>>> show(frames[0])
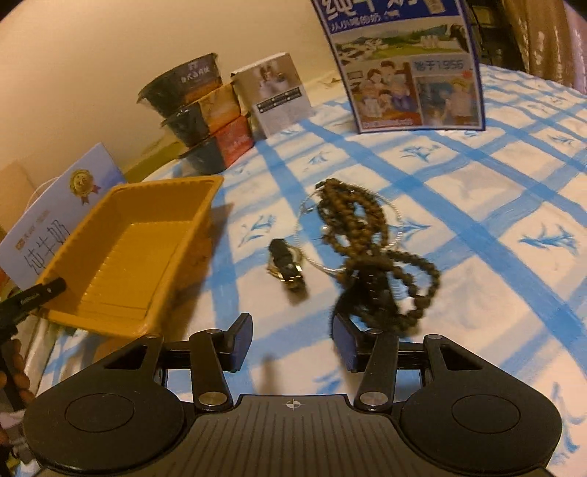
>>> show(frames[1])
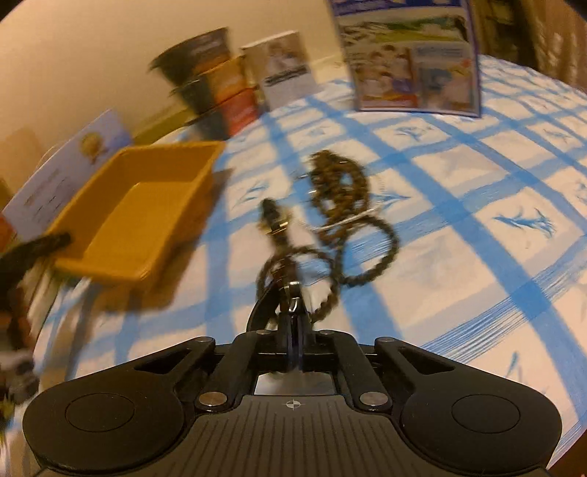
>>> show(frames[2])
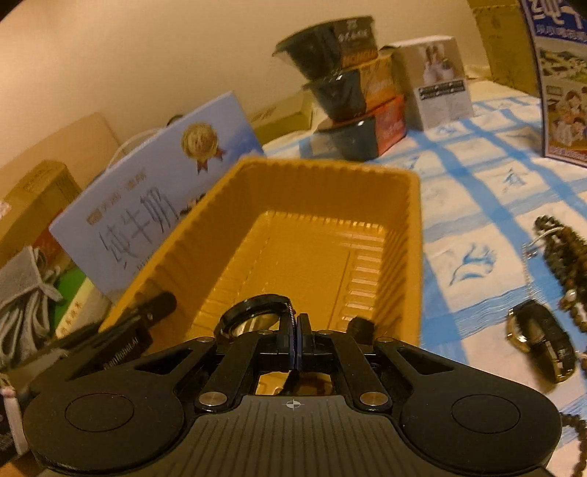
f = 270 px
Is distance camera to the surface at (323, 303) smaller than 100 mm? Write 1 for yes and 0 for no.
0
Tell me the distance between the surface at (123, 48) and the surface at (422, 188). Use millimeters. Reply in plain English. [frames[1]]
Somewhere around 1316 mm.
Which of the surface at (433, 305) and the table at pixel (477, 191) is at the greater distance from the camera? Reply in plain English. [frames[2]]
The table at pixel (477, 191), it's more distant.
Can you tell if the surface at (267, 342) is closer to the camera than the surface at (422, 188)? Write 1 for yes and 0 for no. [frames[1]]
1
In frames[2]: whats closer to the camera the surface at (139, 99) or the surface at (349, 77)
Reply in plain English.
The surface at (349, 77) sits closer.
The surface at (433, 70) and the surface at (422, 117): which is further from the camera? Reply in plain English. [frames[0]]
I think the surface at (422, 117).
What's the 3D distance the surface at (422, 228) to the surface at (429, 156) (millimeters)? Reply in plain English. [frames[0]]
About 147 mm apart.
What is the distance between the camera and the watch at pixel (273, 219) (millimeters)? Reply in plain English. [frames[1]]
Close to 245 mm.
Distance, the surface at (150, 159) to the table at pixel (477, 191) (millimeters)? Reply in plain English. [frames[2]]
Somewhere around 387 mm.
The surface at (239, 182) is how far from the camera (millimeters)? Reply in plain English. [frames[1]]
It's roughly 391 mm from the lens.
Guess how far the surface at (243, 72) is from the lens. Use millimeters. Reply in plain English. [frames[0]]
Maybe 509 mm.
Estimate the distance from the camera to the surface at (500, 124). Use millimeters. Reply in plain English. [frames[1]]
Estimated at 293 mm.
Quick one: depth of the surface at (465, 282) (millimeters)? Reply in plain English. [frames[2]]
About 205 mm from the camera.
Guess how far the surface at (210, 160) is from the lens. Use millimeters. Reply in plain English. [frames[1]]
Depth: 355 mm.
